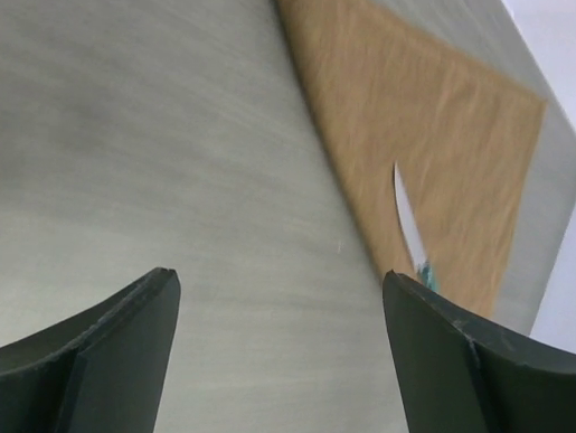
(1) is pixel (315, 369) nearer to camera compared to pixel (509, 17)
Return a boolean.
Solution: true
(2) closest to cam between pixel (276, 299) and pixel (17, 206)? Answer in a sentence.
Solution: Pixel (17, 206) is nearer the lens.
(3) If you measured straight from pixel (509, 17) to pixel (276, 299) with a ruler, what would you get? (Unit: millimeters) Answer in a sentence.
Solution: The distance is about 358 mm.
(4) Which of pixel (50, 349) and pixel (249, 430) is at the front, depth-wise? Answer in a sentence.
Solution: Pixel (50, 349) is closer to the camera.
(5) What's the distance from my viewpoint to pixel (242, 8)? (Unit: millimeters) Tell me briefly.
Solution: Somewhere near 233 mm.
